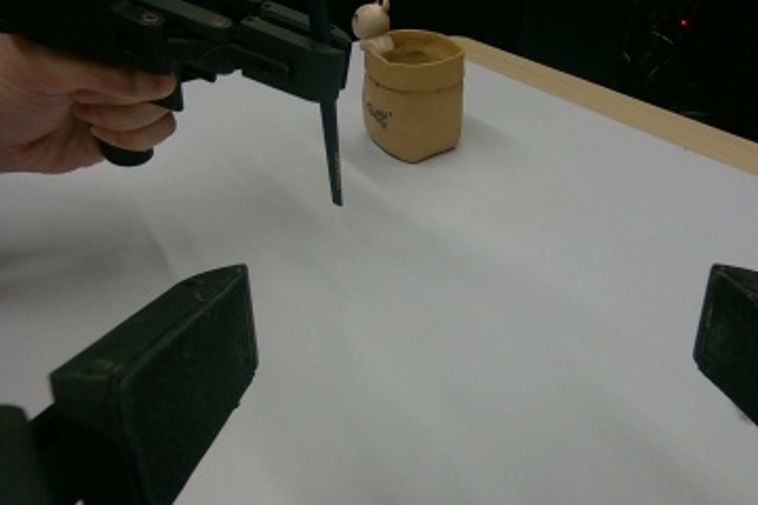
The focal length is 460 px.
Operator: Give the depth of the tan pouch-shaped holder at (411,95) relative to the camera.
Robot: Approximately 31.7 centimeters.
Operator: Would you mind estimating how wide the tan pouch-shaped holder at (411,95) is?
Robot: Approximately 7.5 centimeters.
